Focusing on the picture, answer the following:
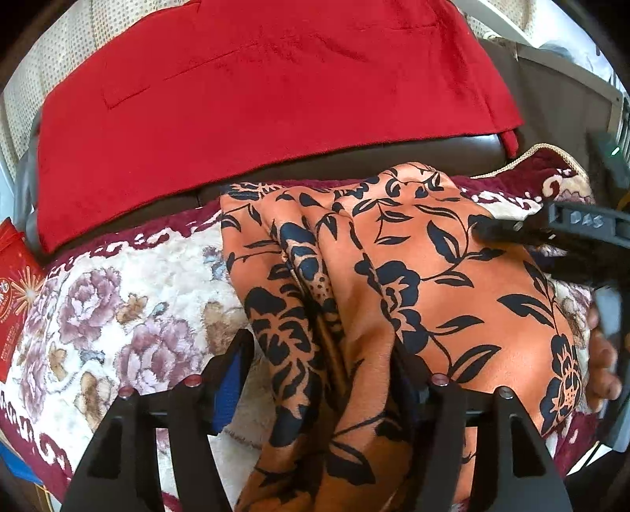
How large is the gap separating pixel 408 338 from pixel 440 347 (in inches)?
0.63

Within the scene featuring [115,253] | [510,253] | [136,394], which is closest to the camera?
[136,394]

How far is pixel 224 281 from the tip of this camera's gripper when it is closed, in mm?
130

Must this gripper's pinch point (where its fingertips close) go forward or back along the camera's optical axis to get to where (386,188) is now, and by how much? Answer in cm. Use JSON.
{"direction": "forward", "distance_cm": 4.5}

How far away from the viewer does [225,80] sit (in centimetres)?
30.5

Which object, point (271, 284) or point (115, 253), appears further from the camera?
point (115, 253)

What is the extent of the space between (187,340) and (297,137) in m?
0.325

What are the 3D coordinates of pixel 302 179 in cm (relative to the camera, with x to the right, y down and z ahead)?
(-1.8, -14.2, 35.7)

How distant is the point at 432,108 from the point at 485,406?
0.461 meters

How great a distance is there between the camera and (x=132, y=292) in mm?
242

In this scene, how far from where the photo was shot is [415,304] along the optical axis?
0.375 feet

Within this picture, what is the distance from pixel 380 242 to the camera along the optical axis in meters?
0.137

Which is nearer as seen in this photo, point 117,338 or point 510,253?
point 510,253

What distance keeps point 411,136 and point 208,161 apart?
34.6cm

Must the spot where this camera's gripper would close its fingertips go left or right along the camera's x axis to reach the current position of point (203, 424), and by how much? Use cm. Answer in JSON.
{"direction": "left", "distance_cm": 3.5}

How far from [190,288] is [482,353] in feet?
0.821

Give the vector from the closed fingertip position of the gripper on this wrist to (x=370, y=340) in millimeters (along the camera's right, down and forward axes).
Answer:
(23, -7, -39)

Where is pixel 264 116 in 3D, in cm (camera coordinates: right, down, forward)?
(-8.2, -25.2, 33.0)

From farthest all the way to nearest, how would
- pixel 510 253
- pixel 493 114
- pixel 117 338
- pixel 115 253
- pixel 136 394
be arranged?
pixel 493 114 → pixel 115 253 → pixel 117 338 → pixel 510 253 → pixel 136 394

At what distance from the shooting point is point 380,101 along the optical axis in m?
0.325

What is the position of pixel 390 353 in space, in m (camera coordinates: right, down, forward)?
(0.030, 0.033, 0.090)

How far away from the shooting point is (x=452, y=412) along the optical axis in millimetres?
55

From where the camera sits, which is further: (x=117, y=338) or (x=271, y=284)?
(x=117, y=338)

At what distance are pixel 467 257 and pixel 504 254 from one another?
3.2cm

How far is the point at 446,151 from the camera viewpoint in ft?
1.162

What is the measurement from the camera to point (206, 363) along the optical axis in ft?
0.555

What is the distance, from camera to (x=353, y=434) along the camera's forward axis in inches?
2.84
